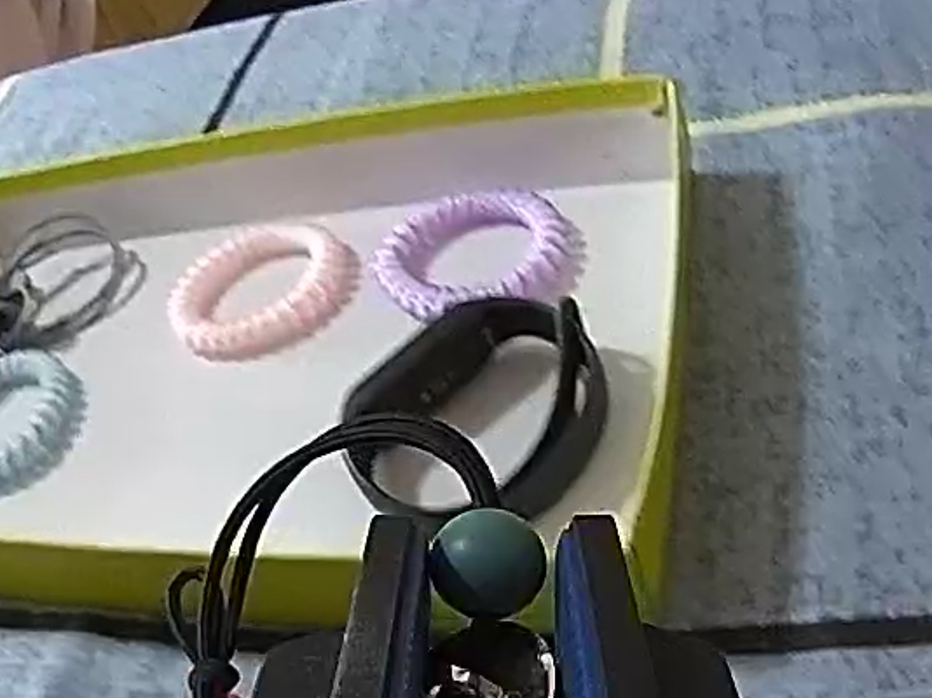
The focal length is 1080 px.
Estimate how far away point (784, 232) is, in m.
0.275
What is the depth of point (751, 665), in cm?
19.1
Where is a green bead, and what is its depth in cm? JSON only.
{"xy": [484, 557], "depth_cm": 11.8}
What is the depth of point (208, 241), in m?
0.347
